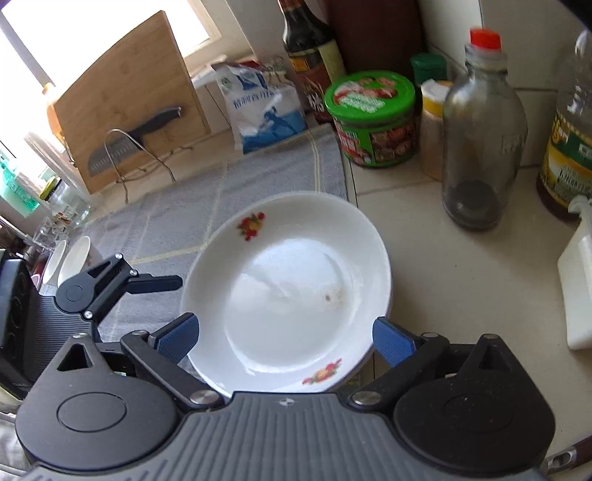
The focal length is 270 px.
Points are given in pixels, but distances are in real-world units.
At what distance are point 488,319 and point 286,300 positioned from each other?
0.173m

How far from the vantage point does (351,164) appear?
31.6 centimetres

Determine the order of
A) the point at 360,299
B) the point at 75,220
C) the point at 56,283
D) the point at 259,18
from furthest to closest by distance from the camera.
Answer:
the point at 75,220
the point at 56,283
the point at 259,18
the point at 360,299

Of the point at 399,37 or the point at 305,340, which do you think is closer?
the point at 305,340

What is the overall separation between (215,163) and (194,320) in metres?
0.371

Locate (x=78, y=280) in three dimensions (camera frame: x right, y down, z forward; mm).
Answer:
(-192, 25, 201)

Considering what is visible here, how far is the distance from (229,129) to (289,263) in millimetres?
369

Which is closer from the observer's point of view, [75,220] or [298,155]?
[298,155]

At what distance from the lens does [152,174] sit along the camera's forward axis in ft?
1.728

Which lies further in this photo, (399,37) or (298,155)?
(298,155)

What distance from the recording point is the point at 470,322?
178mm

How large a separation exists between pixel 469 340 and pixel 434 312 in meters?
0.039

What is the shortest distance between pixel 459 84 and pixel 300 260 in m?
0.197

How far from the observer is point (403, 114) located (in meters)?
0.237

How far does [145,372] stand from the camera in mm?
66

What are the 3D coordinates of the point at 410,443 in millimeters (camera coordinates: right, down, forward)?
(23, 36, 39)

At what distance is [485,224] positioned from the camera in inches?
7.74

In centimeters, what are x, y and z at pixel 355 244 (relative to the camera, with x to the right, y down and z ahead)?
(5.2, -0.7, 20.2)

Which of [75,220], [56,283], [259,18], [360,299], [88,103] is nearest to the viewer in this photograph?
[360,299]

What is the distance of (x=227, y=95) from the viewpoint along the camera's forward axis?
1.229 ft

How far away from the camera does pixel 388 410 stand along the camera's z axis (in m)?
0.055

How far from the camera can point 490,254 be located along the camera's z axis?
0.642 ft

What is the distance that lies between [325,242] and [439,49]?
0.884ft
